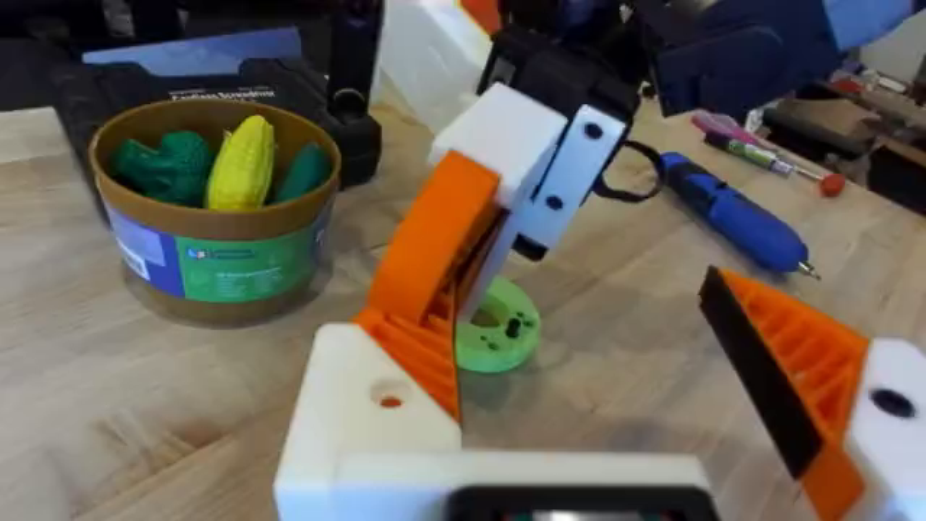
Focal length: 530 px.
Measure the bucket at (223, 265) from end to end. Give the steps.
Physical span ≈ 15.2 cm
Edge pixels: (197, 320), (221, 100)
Span in the image = √((221 − 197)² + (320 − 100)²) = 221 px
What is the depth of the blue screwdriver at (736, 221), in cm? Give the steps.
Physical span ≈ 4.4 cm
Edge pixels: (726, 238), (750, 202)
Span in the image = √((750 − 726)² + (238 − 202)²) = 43 px
Depth = focal length × physical span ÷ span in the image = 530 × 4.4 ÷ 43 = 54.2 cm
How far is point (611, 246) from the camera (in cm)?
51.5
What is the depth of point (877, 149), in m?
1.496
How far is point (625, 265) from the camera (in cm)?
49.6
